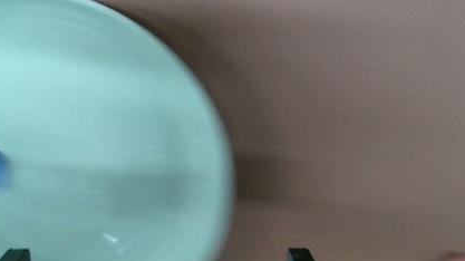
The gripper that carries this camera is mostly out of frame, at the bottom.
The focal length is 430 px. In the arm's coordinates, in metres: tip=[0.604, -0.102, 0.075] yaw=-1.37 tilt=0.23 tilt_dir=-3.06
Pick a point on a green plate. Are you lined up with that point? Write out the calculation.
Green plate: pixel (50, 78)
Going straight down, the gripper lands at: (171, 166)
Error right in the picture ≈ -0.062 m
Error up in the picture ≈ 0.049 m
Picture right, in the arm's axes = (cos(yaw), sin(yaw)) = (cos(-1.37), sin(-1.37)) = (0.199, -0.980)
Picture up, in the arm's axes = (-sin(yaw), cos(yaw)) = (0.980, 0.199)
Move = error right · picture right + error up · picture up = -0.062 · (0.199, -0.980) + 0.049 · (0.980, 0.199) = (0.036, 0.071) m
New position = tip + move = (0.604, -0.102) + (0.036, 0.071) = (0.640, -0.031) m
Distance to move = √(0.036² + 0.071²) = 0.080 m
Lined up (within 0.02 m)? 0.080 ≥ 0.02, so no
